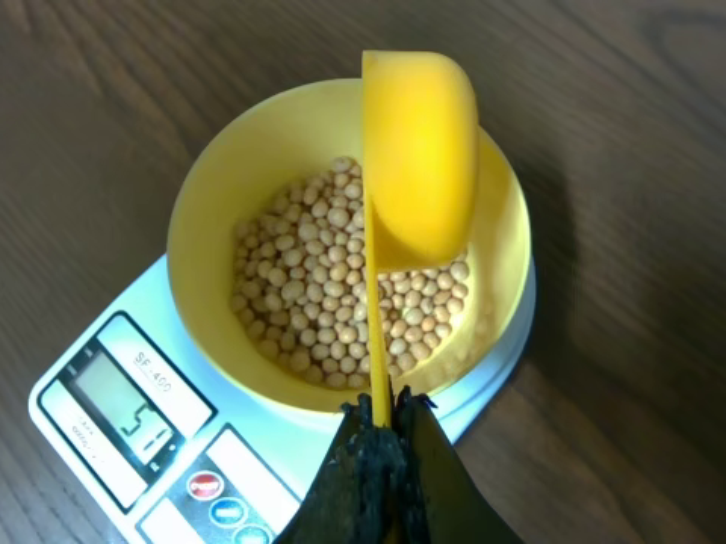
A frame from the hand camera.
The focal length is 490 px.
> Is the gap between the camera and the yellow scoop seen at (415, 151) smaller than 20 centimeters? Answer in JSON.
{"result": true}
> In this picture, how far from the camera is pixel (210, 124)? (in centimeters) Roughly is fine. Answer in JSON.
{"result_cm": 28}
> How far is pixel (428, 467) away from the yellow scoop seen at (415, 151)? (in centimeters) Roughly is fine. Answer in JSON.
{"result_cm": 7}
